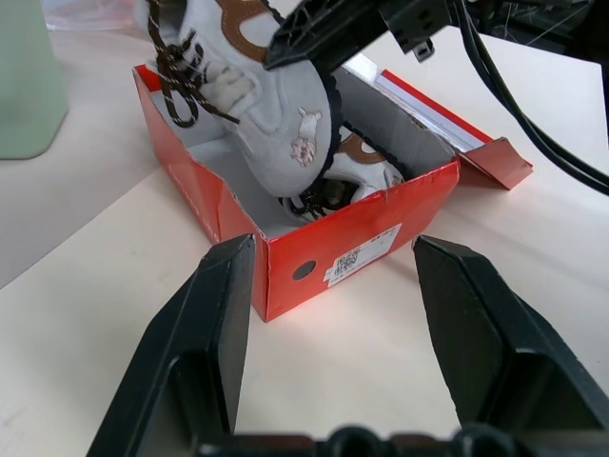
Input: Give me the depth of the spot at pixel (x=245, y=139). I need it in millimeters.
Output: 226 mm.
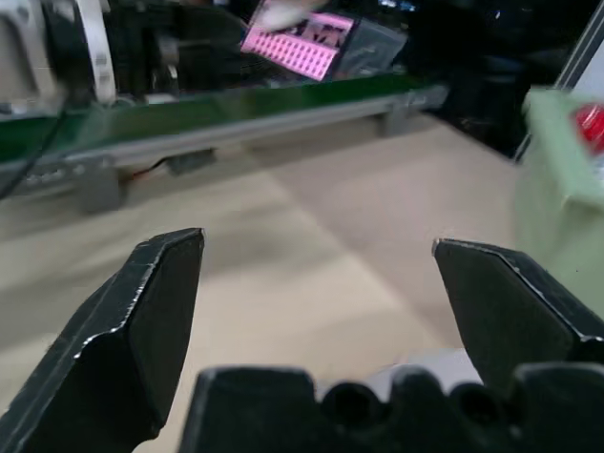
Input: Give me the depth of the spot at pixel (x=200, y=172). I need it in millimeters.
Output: 470 mm.
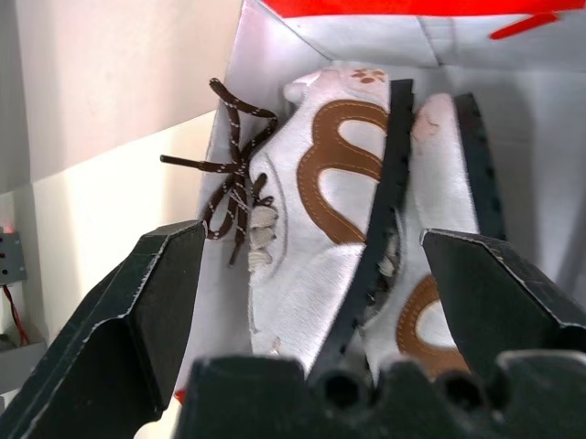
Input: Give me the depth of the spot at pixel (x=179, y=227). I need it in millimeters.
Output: 91 mm.
